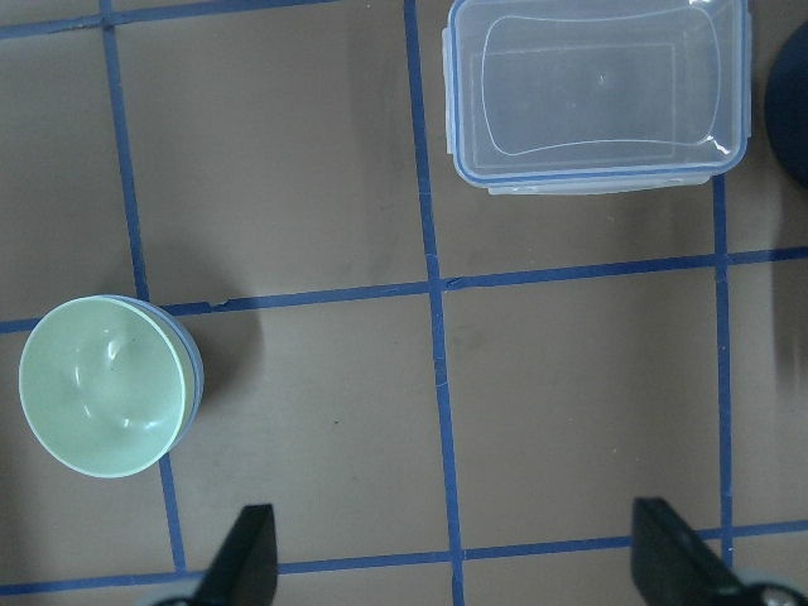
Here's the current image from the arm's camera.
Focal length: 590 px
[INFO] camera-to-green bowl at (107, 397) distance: 492 millimeters.
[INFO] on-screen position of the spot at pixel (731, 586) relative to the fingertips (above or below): Below.
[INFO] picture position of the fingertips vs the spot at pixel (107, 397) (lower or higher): Lower.
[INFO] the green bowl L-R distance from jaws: 263 millimeters to the left.
